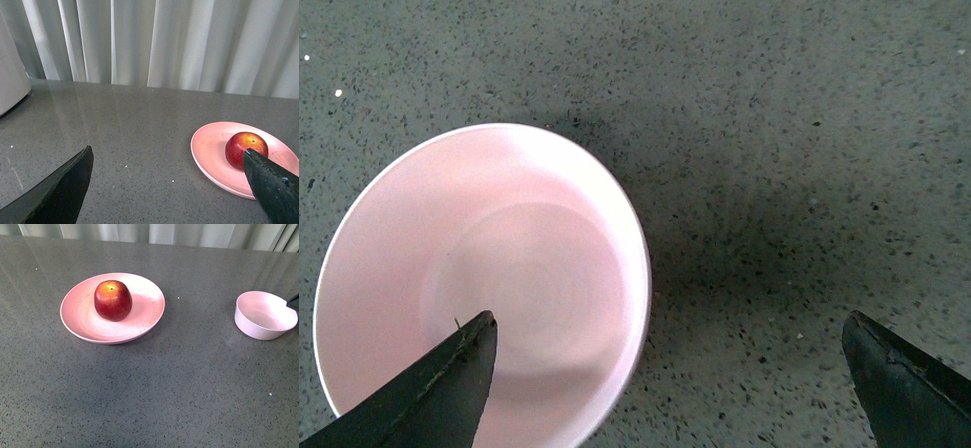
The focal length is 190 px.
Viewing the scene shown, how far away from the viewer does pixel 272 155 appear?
1.401ft

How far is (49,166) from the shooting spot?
0.401 m

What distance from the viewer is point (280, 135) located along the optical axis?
0.500m

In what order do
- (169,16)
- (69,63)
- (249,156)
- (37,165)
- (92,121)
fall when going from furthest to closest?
(69,63) → (169,16) → (92,121) → (37,165) → (249,156)

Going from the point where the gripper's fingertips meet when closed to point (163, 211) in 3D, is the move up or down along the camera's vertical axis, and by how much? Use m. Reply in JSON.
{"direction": "down", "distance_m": 0.144}

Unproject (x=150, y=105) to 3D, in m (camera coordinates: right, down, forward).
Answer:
(0.003, -0.031, 0.634)

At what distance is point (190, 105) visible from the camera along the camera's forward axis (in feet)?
2.084

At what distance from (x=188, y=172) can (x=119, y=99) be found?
38.8 cm

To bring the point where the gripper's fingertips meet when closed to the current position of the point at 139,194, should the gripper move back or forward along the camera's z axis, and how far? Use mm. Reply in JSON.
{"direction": "forward", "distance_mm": 241}

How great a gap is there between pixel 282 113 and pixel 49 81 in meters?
0.917

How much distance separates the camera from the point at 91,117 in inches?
22.43

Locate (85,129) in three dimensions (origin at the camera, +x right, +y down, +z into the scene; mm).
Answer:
(-176, 41, 517)

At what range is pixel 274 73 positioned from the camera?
26.60 inches

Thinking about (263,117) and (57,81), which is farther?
(57,81)

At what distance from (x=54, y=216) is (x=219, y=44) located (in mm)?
681

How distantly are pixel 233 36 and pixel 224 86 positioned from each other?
19.1 cm

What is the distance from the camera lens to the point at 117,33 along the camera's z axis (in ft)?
2.123

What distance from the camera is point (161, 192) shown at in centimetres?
34.8

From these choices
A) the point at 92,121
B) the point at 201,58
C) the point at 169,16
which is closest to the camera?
the point at 92,121

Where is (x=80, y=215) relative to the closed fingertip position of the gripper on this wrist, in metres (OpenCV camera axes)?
(-0.124, 0.147, 0.208)

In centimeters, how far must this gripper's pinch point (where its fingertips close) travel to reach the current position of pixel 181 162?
32.8

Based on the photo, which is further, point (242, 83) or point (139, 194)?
point (242, 83)

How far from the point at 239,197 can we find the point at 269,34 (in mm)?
523

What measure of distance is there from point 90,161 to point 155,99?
587 millimetres

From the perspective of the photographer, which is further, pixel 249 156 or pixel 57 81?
pixel 57 81

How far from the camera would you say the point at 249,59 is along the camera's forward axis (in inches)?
25.13

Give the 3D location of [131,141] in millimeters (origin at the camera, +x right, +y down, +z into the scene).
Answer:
(-45, 68, 473)
